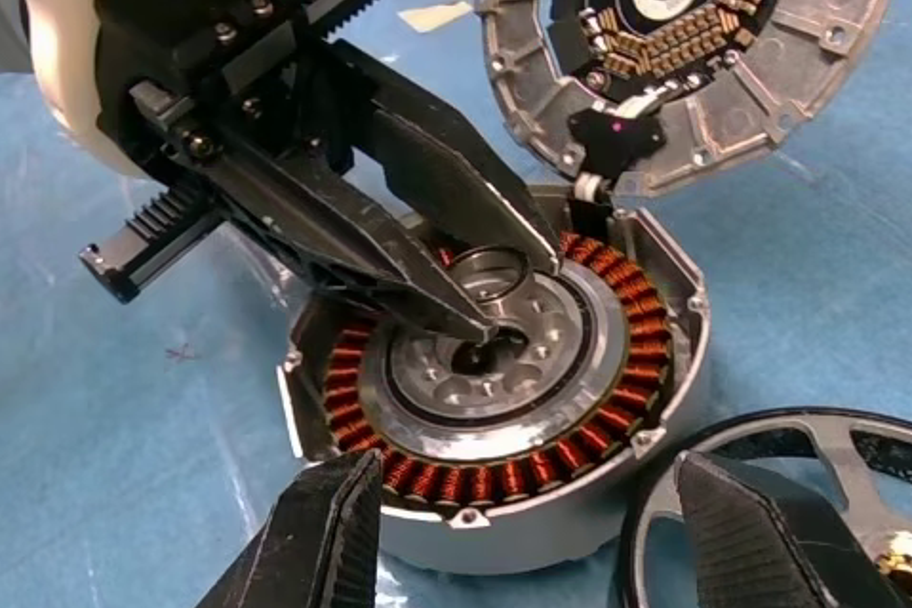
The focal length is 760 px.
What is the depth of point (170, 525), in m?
0.191
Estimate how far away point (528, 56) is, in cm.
18.2
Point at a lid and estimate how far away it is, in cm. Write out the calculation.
Location: (650, 69)
Endpoints: (490, 73), (850, 73)
Size in the image = 850 - 490 = 360 px
Real size ≈ 8.0 cm
Depth = focal length · real size / size in the image = 760 · 8.0 / 360 = 16.9 cm
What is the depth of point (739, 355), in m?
0.178
